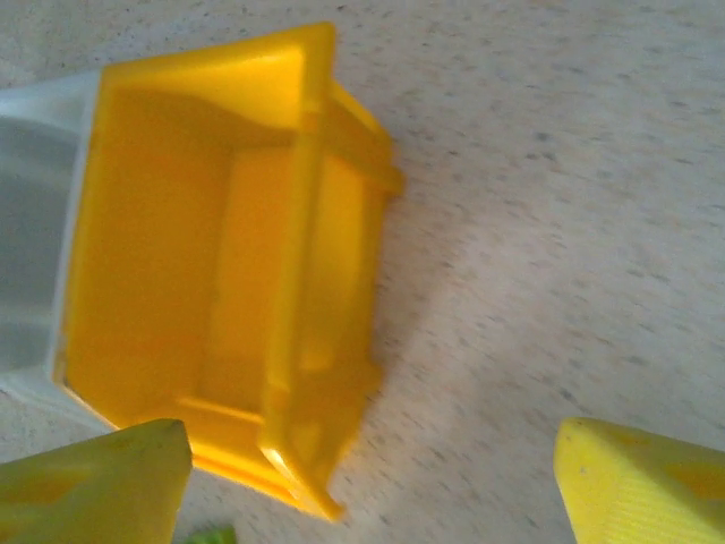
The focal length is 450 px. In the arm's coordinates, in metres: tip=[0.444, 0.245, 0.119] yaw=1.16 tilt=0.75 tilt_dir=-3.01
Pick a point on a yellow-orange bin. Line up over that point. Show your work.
Yellow-orange bin: at (242, 178)
Where the gripper would land: (479, 395)
Offset right in the image ≈ -0.125 m
Offset up in the image ≈ 0.117 m
Image right, in the arm's axes = (cos(yaw), sin(yaw)) = (cos(1.16), sin(1.16)) = (0.399, 0.917)
Image up, in the arm's axes = (-sin(yaw), cos(yaw)) = (-0.917, 0.399)
Move = offset right × image right + offset up × image up = -0.125 × (0.399, 0.917) + 0.117 × (-0.917, 0.399) = (-0.157, -0.068) m
New position = tip + move = (0.444, 0.245) + (-0.157, -0.068) = (0.287, 0.177) m
Distance to move = √((-0.157)² + (-0.068)²) = 0.171 m
Lined up to begin with (within 0.02 m)? 0.171 ≥ 0.02, so no
